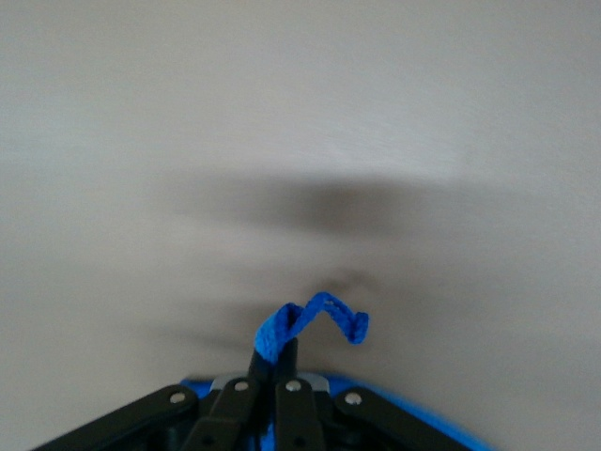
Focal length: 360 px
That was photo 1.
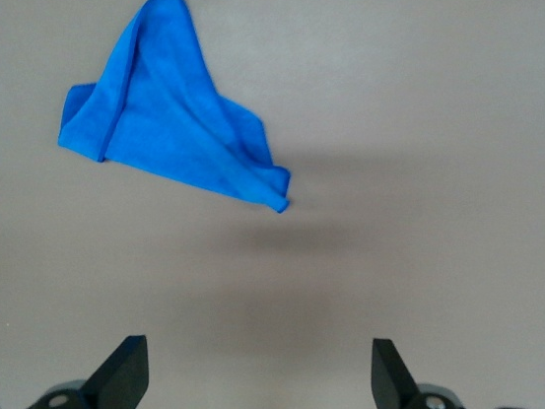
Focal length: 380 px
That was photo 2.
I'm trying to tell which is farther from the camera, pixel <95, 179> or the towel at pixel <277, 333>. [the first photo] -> Pixel <95, 179>
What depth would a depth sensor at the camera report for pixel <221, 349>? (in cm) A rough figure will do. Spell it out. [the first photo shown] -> Twenty-three centimetres
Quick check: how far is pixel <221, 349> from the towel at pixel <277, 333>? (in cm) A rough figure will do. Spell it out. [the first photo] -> Ten centimetres
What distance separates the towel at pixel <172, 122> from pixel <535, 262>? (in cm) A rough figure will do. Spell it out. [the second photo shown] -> Fifty-one centimetres
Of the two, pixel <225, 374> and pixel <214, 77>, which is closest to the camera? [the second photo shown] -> Pixel <214, 77>
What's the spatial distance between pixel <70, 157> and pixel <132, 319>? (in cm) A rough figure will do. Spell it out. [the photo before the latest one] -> Eleven centimetres
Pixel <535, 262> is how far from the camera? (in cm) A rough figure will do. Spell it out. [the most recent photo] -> Fifty centimetres
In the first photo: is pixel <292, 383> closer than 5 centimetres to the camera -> Nope
